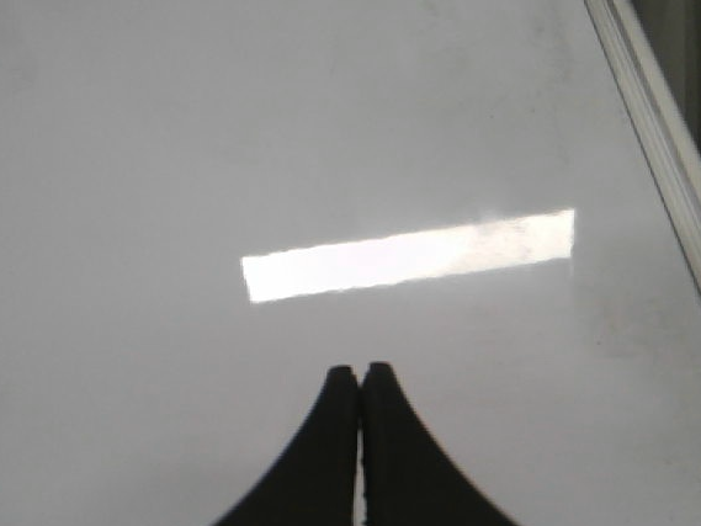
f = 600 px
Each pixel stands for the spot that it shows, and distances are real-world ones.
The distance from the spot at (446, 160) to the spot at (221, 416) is 13.8 cm.
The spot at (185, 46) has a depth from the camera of 30.1 cm.
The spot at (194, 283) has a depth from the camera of 24.4 cm.
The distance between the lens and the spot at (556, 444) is 20.8 cm.
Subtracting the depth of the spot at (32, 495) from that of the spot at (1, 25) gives 10.6 cm.
